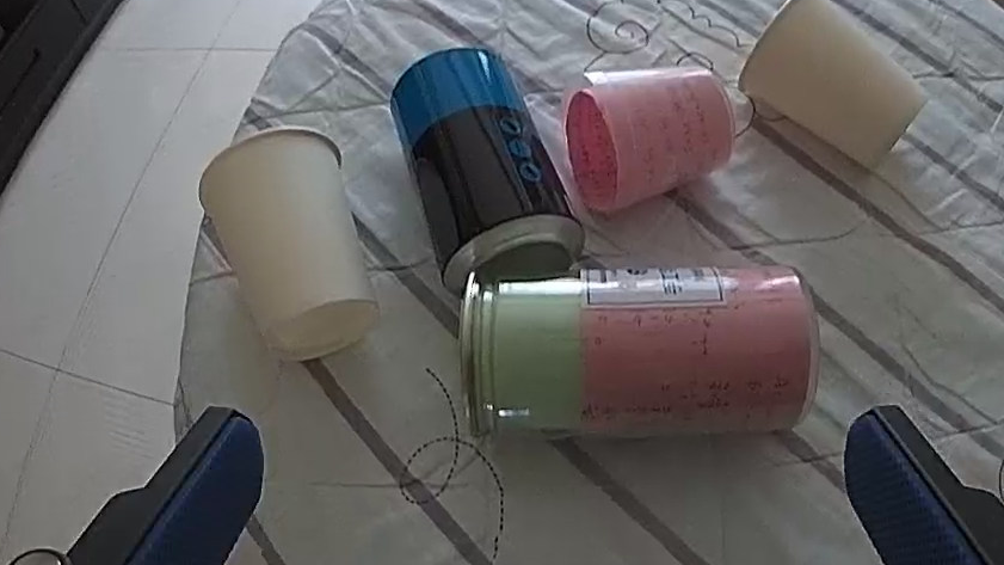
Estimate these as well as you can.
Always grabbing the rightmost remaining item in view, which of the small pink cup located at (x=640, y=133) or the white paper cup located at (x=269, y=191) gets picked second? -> the white paper cup
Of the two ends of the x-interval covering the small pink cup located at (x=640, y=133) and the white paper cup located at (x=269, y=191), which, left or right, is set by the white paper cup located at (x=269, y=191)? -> left
